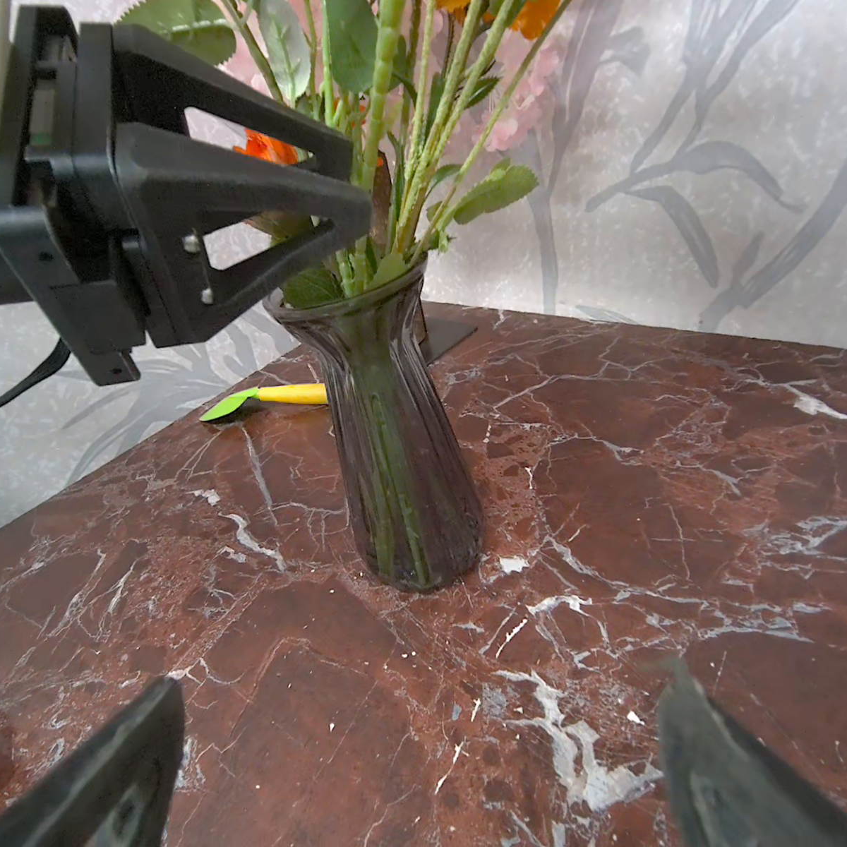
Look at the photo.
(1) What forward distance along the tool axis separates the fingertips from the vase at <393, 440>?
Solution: Close to 19.6 centimeters.
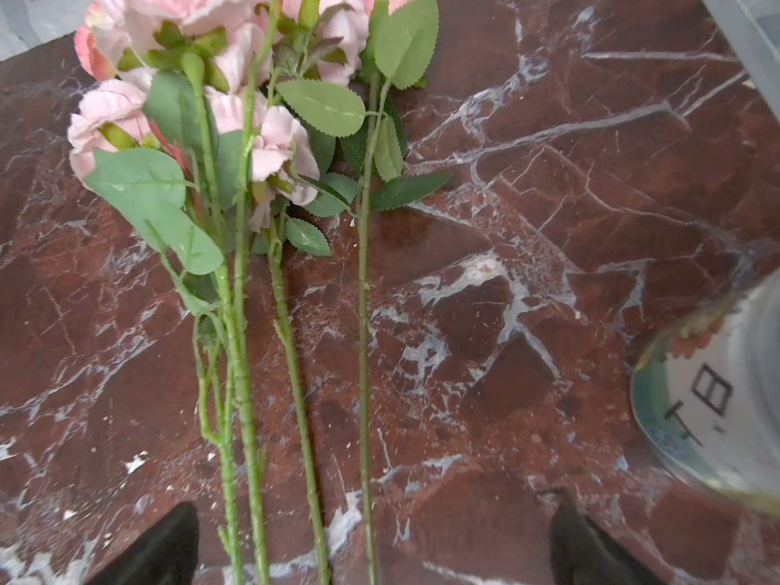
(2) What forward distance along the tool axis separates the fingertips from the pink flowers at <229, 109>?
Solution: Close to 14.4 centimeters.
